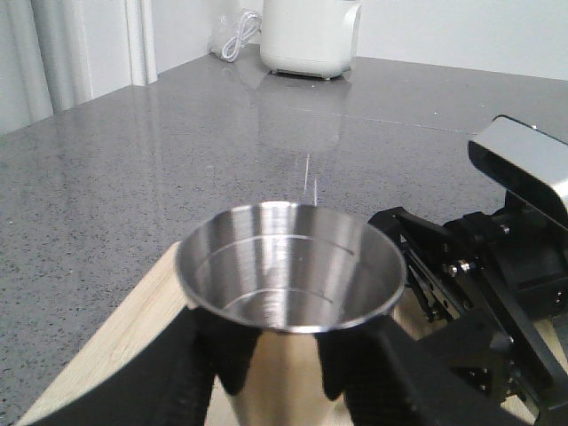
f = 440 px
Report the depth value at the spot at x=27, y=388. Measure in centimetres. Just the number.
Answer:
24.4
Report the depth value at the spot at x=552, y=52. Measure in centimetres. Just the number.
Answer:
114.2
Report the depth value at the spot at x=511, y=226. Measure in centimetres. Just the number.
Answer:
24.2
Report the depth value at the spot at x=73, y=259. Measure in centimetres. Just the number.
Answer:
34.8
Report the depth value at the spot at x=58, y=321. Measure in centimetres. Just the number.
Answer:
28.9
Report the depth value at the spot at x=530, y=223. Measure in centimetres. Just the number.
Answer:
24.3
